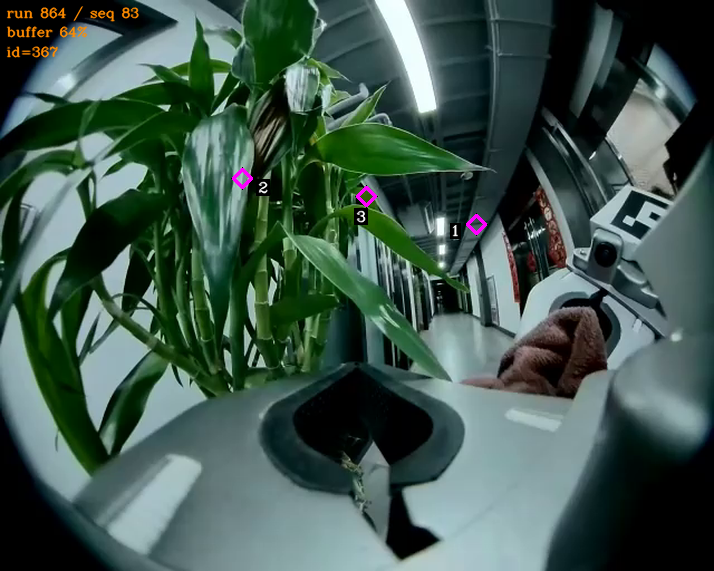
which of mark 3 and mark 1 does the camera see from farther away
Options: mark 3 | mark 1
mark 1
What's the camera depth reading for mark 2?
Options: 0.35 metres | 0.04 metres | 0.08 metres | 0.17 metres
0.08 metres
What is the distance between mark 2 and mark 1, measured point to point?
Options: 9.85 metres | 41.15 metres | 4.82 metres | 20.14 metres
4.82 metres
